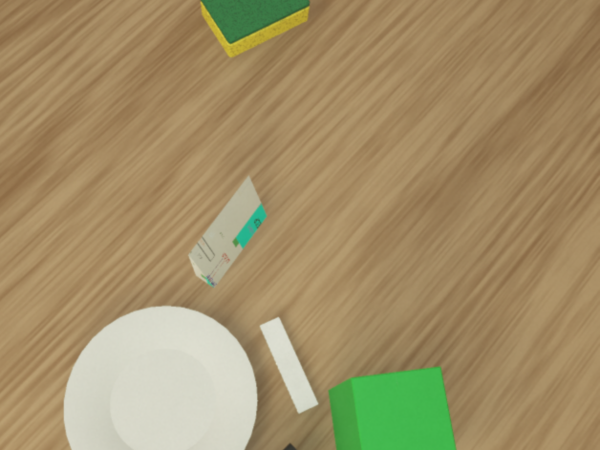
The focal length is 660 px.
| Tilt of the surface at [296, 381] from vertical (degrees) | 90 |
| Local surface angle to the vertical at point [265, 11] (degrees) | 90 |
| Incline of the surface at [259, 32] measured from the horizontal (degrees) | 88 |
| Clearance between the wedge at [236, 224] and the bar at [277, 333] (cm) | 5.0 |
